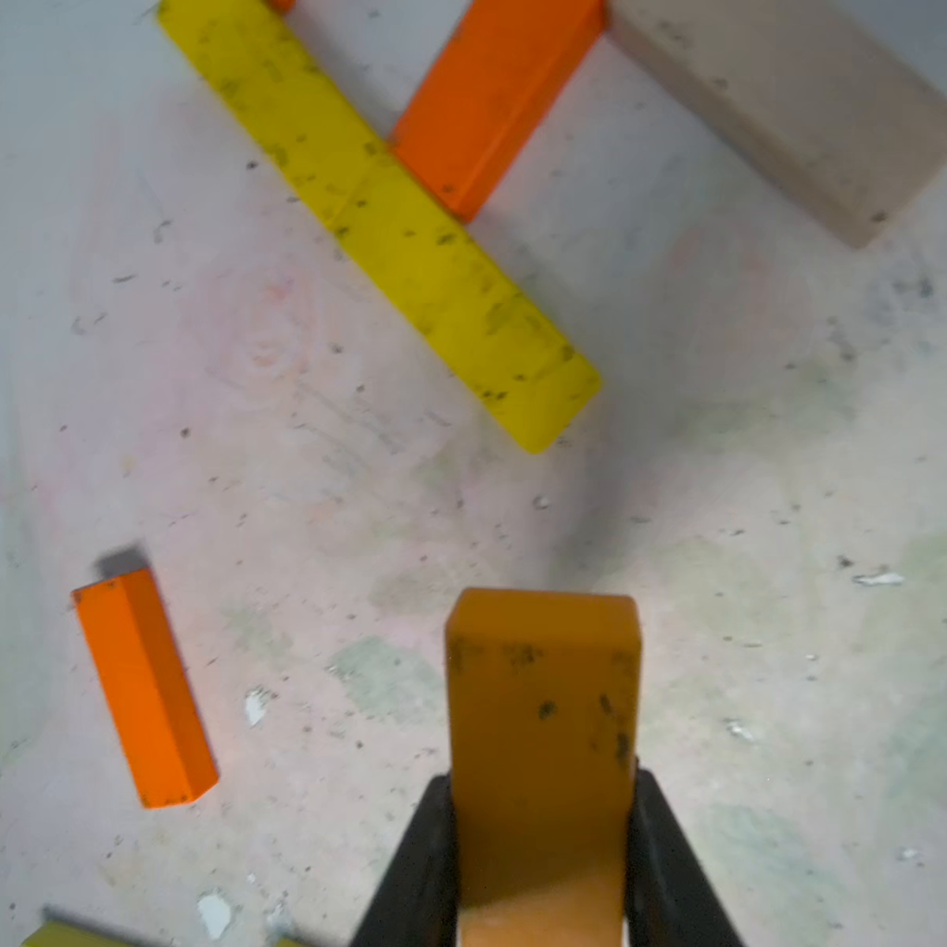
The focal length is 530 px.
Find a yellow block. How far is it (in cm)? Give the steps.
Pixel: (415, 251)
Edges: (339, 238), (409, 175)
Size in the image = sqrt((409 - 339)^2 + (238 - 175)^2) = 94 px
Physical size ≈ 2.8 cm
Depth = focal length * physical size / size in the image = 530 * 2.8 / 94 = 15.8 cm
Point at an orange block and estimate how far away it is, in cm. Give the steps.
Pixel: (515, 50)
Edges: (443, 49), (542, 117)
Size in the image = sqrt((542 - 443)^2 + (117 - 49)^2) = 120 px
Physical size ≈ 3.2 cm
Depth = focal length * physical size / size in the image = 530 * 3.2 / 120 = 14.1 cm
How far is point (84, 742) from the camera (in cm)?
25.6
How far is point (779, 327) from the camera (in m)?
0.145
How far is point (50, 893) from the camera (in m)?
0.281
